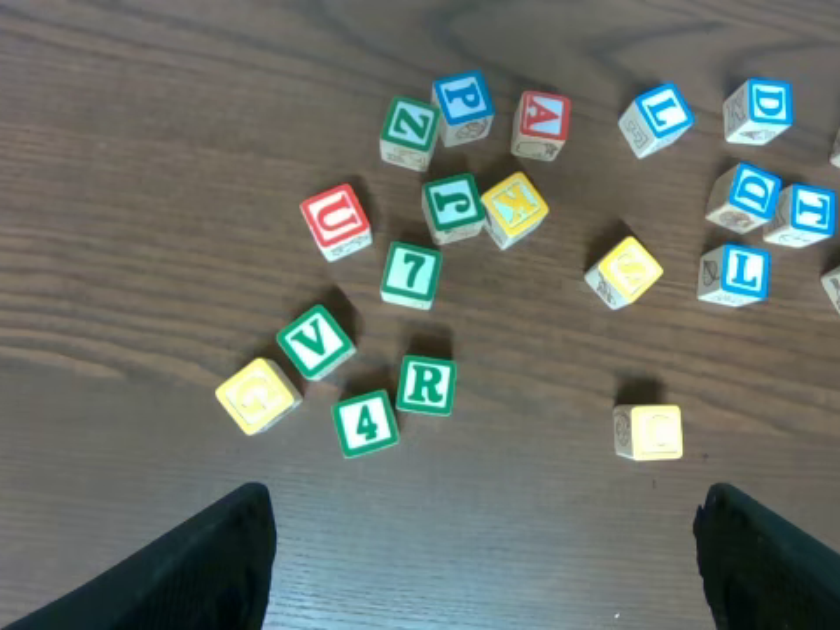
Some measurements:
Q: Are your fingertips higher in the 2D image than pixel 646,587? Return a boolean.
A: True.
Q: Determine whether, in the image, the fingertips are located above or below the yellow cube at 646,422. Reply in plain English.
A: The fingertips appear below the yellow cube at 646,422 in the image.
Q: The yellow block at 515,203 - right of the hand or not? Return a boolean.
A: True
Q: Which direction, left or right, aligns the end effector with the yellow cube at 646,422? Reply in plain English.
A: Should be right.
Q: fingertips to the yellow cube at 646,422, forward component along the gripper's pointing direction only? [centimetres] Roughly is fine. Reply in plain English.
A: Still 19 centimeters.
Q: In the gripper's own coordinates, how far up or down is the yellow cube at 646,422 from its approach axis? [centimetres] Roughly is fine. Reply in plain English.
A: Shift 13 centimeters down.
